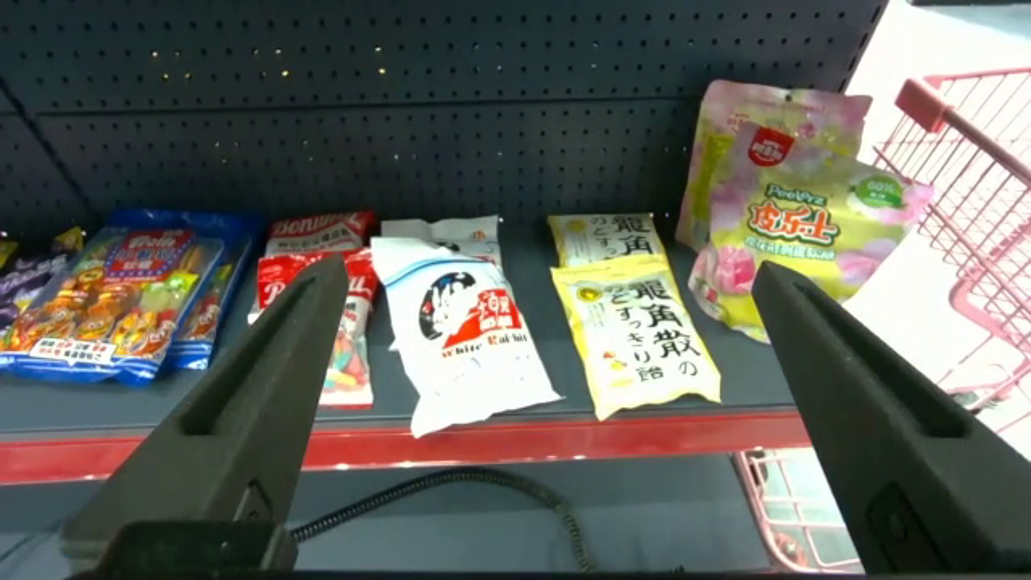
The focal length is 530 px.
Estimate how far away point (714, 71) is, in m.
0.535
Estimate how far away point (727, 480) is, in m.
0.798
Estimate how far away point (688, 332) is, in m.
0.507
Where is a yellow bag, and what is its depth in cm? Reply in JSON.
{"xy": [650, 364], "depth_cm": 47.8}
